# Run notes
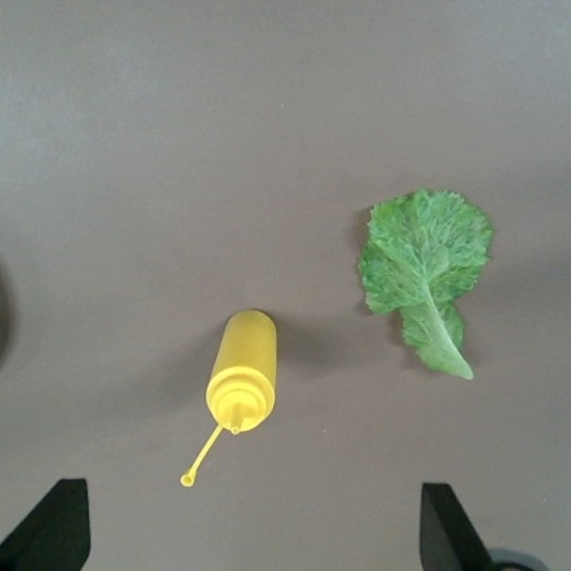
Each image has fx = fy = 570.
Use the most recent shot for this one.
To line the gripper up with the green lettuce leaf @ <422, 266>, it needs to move five inches to the right.
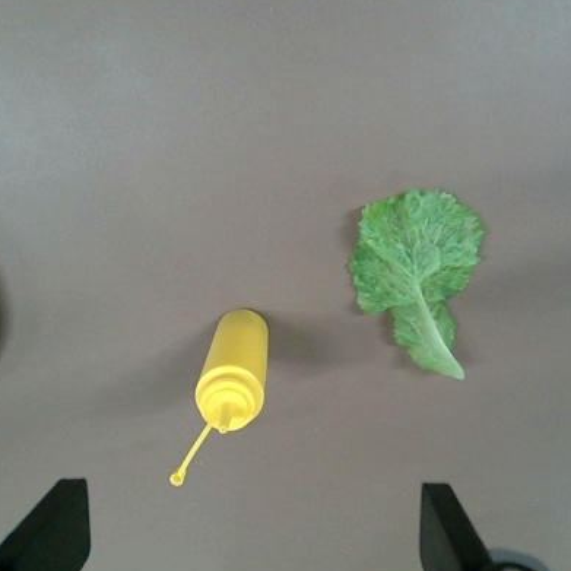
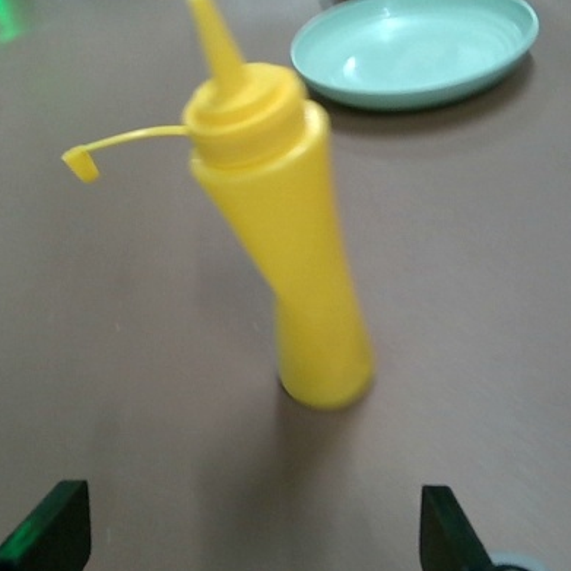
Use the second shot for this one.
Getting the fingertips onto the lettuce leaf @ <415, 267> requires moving five inches to the right, two inches up and thirteen inches forward.
